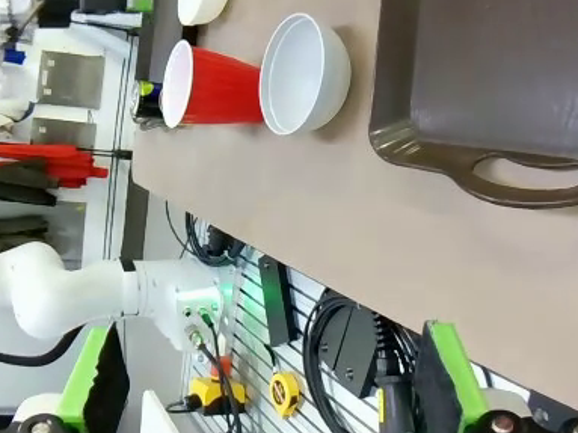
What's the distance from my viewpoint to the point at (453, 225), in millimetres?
377
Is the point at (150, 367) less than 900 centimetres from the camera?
yes
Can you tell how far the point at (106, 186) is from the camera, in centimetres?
425.6
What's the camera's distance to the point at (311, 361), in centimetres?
75.0
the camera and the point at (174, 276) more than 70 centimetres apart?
yes
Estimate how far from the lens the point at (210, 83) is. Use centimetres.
55.6
